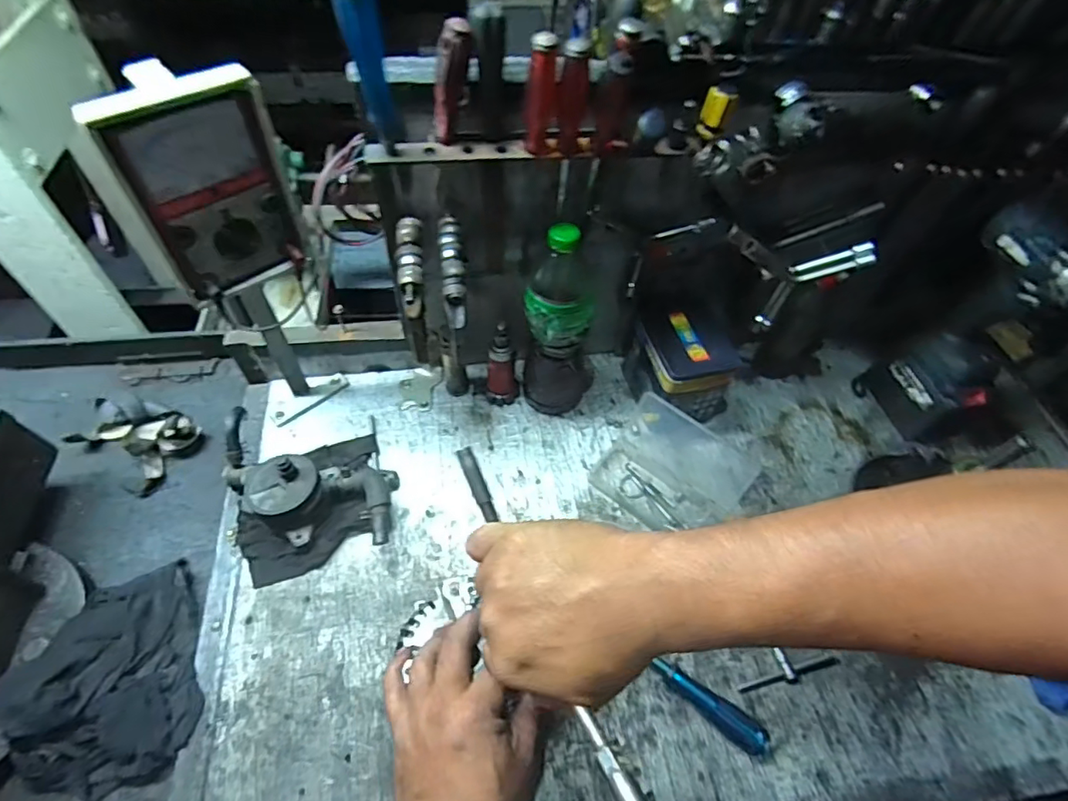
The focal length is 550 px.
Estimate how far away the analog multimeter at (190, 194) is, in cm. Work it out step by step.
Edges: (143, 59), (250, 280)
Actual size ≈ 20.6 cm
Size in the image = √((250 - 143)² + (280 - 59)²) = 246 px
Distance from the camera = focal length × actual size / size in the image = 550 × 20.6 / 246 = 46.1 cm
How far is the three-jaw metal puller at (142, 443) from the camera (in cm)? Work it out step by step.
Edges: (97, 398), (180, 457)
Actual size ≈ 13.2 cm
Size in the image = √((180 - 97)² + (457 - 398)²) = 102 px
Distance from the camera = focal length × actual size / size in the image = 550 × 13.2 / 102 = 71.2 cm
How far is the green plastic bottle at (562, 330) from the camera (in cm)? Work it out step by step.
Edges: (557, 223), (559, 415)
Actual size ≈ 23.0 cm
Size in the image = √((559 - 557)² + (415 - 223)²) = 192 px
Distance from the camera = focal length × actual size / size in the image = 550 × 23.0 / 192 = 65.9 cm
